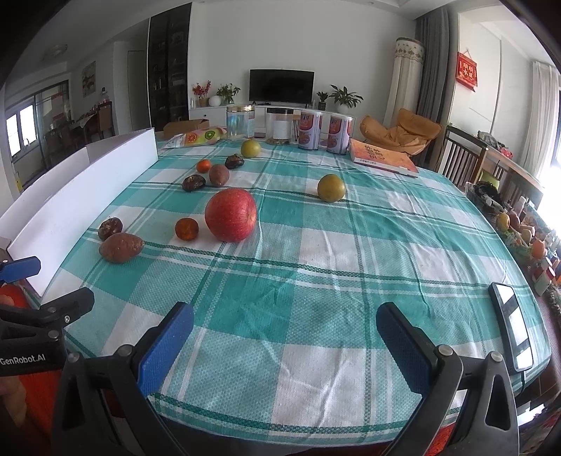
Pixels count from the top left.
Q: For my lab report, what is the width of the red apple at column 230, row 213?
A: 6.3 centimetres
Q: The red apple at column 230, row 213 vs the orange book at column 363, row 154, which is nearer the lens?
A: the red apple
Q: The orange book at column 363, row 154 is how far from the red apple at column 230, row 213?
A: 47.0 centimetres
